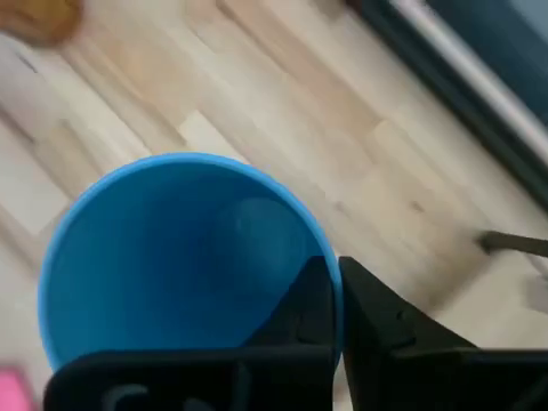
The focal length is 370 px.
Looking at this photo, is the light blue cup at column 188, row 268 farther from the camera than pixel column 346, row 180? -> No.
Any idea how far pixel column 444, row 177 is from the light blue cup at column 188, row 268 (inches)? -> 8.0 inches.
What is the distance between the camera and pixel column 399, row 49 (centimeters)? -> 26.3 centimeters.
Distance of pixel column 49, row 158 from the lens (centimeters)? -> 30.1 centimeters.
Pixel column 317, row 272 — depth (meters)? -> 0.092 meters.
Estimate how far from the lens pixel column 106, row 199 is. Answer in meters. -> 0.103 meters.
